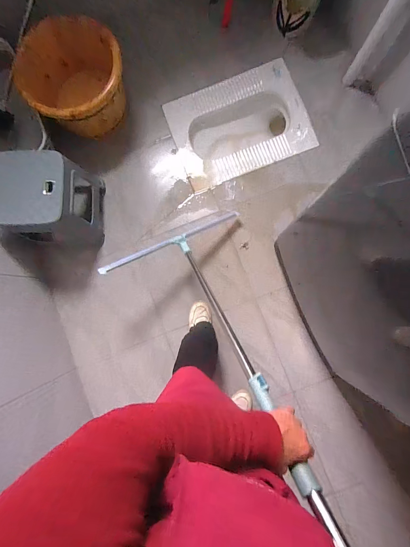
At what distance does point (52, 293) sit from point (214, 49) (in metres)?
1.33

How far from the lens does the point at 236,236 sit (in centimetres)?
123.1

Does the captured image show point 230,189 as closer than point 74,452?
No

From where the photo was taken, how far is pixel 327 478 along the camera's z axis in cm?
109.9

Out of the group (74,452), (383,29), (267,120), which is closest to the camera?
(74,452)

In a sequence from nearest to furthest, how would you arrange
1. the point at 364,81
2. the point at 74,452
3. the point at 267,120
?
the point at 74,452
the point at 364,81
the point at 267,120

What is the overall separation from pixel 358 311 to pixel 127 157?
1.26 m

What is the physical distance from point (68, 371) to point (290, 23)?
174.3cm

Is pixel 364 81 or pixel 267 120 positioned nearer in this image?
pixel 364 81

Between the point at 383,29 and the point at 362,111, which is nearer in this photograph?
the point at 383,29

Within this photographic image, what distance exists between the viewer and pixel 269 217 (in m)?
1.21

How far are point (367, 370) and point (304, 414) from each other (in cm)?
35.8

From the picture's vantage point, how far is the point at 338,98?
131.5cm

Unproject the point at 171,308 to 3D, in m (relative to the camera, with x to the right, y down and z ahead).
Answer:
(-0.146, 0.152, 1.244)

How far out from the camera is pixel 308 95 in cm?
135.7

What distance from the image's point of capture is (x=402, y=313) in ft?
3.67

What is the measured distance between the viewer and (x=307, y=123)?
49.90 inches

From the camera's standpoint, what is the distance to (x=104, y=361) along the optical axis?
117.0 cm

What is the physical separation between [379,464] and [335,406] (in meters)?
0.33

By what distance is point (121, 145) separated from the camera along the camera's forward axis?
132.8 centimetres

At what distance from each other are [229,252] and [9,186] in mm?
841

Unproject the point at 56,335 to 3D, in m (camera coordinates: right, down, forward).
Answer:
(-0.606, 0.251, 1.154)

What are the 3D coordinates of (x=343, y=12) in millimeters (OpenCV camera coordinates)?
(559, -1056, 1148)
